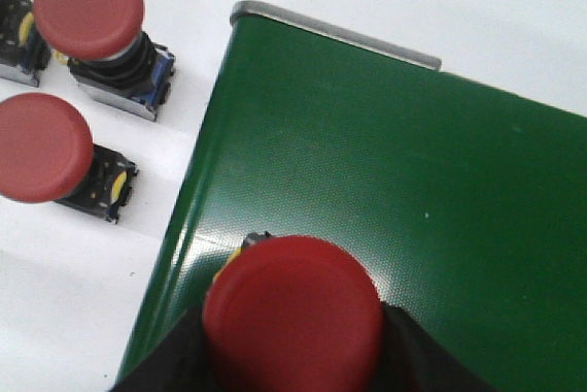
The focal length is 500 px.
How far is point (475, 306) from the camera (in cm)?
18.2
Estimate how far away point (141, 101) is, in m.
0.227
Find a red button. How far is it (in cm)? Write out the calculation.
Location: (294, 309)
Opposite edges: (205, 331), (381, 331)
Apparent size = 381 - 205 = 176 px
Real size ≈ 3.8 cm
Distance from the camera = focal length · real size / apparent size = 500 · 3.8 / 176 = 10.8 cm
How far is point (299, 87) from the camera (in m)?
0.186
